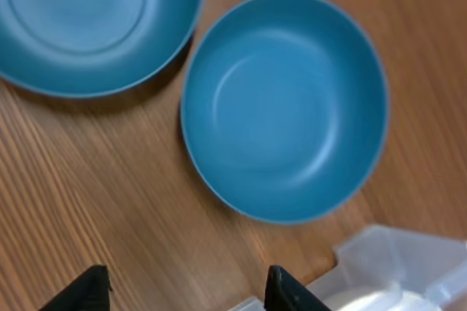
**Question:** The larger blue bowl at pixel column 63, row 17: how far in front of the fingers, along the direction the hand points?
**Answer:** roughly 9.8 inches

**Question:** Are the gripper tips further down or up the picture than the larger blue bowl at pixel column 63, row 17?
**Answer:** down

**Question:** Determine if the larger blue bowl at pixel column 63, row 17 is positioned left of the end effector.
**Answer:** yes

